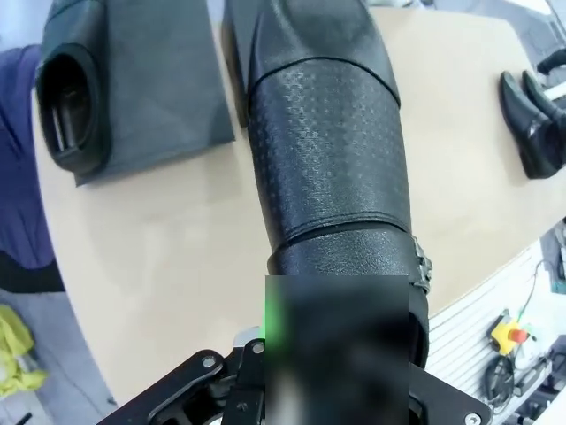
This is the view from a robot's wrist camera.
**Is the camera more than 78 mm away from the held shoe seen at (x=327, y=150)?**
Yes.

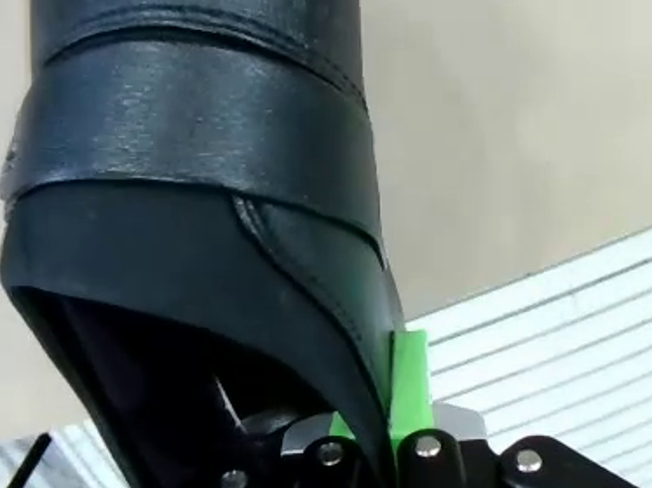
**Is the camera more than 70 mm away from point (x=98, y=393)?**
Yes.

